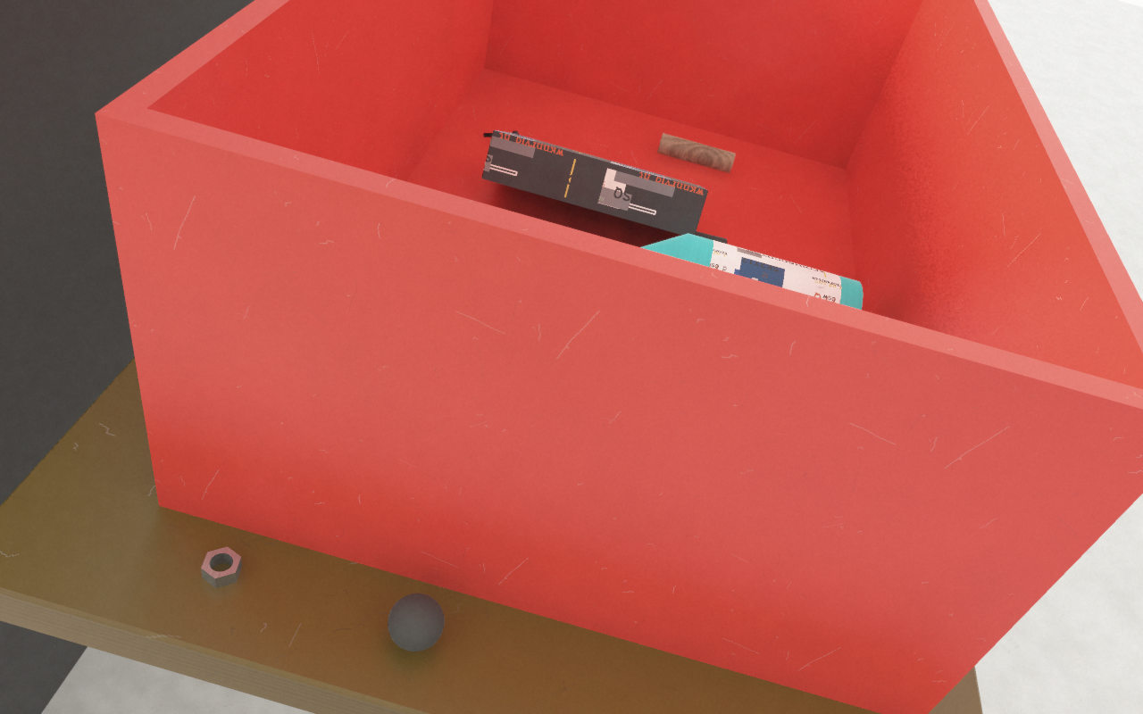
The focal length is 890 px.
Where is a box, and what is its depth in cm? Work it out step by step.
Location: (594, 183)
Edges: (487, 153), (701, 213)
Size in the image = √((701 − 487)² + (213 − 153)²) = 222 px
True size ≈ 16.4 cm
Depth = focal length × true size / size in the image = 890 × 16.4 / 222 = 65.7 cm
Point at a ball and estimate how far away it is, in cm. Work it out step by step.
Location: (415, 622)
Edges: (416, 593), (416, 651)
Size in the image = 651 − 593 = 58 px
True size ≈ 2.5 cm
Depth = focal length × true size / size in the image = 890 × 2.5 / 58 = 38.4 cm
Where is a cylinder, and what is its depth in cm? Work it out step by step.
Location: (696, 153)
Edges: (660, 143), (732, 163)
Size in the image = √((732 − 660)² + (163 − 143)²) = 75 px
True size ≈ 6.9 cm
Depth = focal length × true size / size in the image = 890 × 6.9 / 75 = 81.9 cm
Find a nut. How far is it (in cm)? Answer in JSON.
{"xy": [220, 559], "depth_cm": 43.6}
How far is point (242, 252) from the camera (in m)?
0.339
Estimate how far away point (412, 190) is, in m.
0.316
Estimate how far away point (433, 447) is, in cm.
38.8
